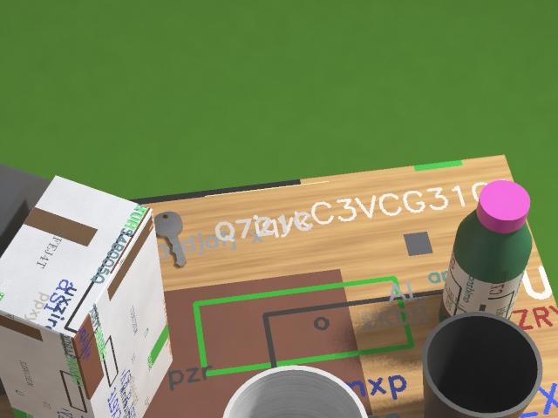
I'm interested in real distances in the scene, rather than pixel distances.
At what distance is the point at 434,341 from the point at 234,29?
1.458m

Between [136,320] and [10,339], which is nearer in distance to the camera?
[10,339]

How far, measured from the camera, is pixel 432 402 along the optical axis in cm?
70.1

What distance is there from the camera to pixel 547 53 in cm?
207.5

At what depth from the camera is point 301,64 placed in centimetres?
205.5

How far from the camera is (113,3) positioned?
84.30 inches

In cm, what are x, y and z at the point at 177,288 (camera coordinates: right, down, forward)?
(-7.1, 5.6, 82.7)

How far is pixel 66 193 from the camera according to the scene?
0.659 m

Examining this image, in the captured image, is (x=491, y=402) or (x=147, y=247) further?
(x=491, y=402)

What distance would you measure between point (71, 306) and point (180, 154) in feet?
4.358

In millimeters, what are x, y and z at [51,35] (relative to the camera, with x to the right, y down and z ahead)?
(-401, -306, 2092)

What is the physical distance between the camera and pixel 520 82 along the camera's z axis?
80.11 inches

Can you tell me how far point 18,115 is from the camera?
1.982m

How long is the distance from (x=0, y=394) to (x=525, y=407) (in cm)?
33.4

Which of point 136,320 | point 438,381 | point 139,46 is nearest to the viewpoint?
point 136,320

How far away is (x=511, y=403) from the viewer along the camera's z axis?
2.424ft

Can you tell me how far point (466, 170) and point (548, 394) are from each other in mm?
190
